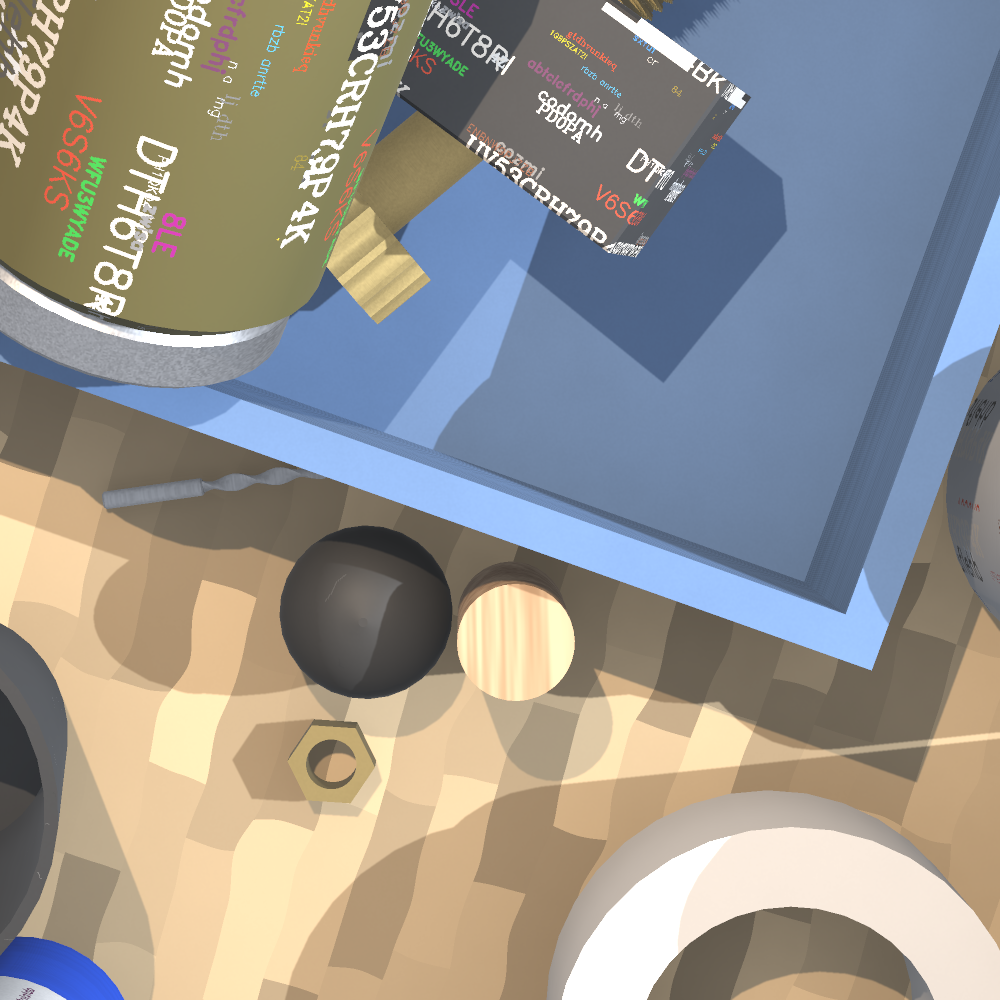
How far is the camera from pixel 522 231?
0.656 metres

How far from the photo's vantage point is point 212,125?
51.9 cm

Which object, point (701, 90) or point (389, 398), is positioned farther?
point (389, 398)

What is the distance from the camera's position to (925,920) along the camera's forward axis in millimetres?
624

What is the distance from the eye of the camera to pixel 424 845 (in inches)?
26.36

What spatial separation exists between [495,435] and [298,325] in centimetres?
5.7

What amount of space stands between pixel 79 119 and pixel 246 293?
5.4cm

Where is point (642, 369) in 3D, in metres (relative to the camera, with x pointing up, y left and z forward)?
(0.033, -0.036, 0.659)

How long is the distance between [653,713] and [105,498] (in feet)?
0.493

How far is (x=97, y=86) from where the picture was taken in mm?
517

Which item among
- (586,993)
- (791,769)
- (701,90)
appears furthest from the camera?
(791,769)

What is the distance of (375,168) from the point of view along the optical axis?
2.040 ft

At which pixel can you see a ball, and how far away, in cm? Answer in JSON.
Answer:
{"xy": [366, 612], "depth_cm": 62.2}

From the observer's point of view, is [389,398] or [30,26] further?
[389,398]

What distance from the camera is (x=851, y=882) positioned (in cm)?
62.3

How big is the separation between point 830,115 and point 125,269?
0.205 meters

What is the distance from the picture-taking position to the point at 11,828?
658 mm

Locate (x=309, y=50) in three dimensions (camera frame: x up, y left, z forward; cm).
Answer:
(8.9, 3.8, 51.4)
